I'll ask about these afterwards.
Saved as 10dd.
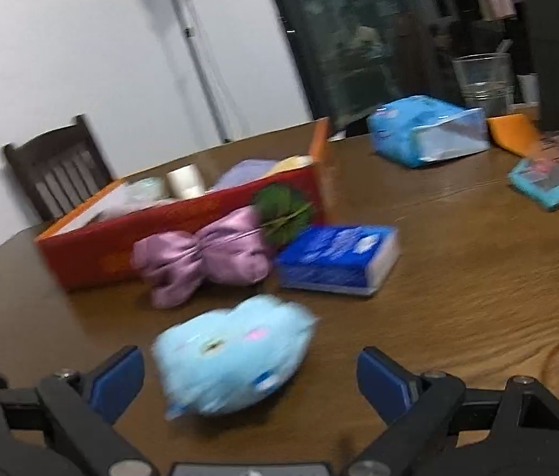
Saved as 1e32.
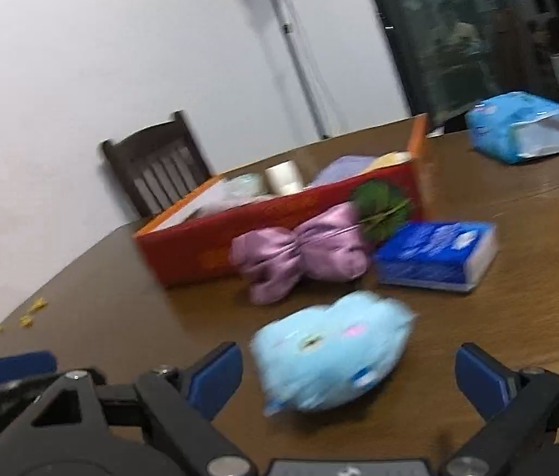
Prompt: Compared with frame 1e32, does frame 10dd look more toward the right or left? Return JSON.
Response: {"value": "right"}

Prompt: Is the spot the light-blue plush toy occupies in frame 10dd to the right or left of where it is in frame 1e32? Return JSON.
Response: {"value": "left"}

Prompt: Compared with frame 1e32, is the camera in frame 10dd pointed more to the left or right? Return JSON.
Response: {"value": "right"}

